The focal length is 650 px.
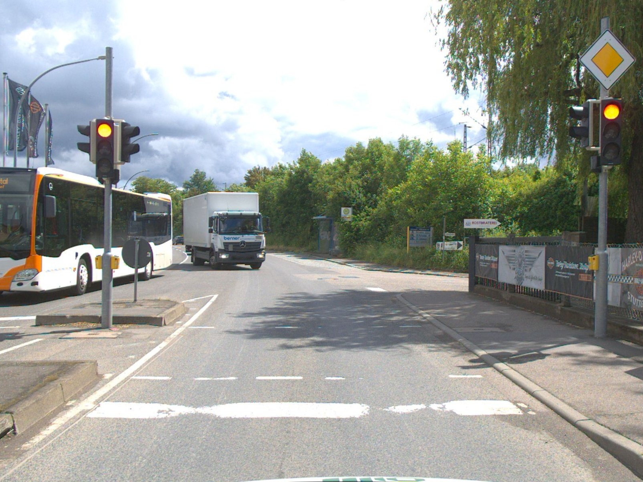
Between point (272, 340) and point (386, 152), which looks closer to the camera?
point (272, 340)

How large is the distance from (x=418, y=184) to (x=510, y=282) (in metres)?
23.6

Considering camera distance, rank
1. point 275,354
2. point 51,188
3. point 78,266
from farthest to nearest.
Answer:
point 78,266, point 51,188, point 275,354

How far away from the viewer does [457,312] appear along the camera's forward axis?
12.4m

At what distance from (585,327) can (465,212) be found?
85.2 feet

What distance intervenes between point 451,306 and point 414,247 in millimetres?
23576

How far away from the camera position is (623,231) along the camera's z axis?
21988 millimetres

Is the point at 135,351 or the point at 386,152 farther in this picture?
the point at 386,152

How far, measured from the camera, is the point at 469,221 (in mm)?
33462

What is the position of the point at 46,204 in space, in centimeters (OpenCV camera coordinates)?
(-609, -77, 1455)

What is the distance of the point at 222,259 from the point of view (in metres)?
29.9

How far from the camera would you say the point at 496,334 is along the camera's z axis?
9.56m

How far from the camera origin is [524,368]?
7155mm

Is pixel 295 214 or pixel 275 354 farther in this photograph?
pixel 295 214

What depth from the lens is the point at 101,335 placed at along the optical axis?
32.0 feet

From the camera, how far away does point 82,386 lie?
6.37 metres

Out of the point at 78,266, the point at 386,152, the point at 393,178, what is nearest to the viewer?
the point at 78,266

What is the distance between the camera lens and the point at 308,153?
62573 mm

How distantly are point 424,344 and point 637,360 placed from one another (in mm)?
2761

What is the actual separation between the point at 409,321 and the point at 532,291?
308 centimetres

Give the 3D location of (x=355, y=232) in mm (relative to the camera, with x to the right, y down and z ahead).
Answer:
(2373, -545, 45071)

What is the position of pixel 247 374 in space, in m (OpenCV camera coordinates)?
(-0.81, 1.40, 7.17)

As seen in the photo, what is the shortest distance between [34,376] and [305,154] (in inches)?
2264
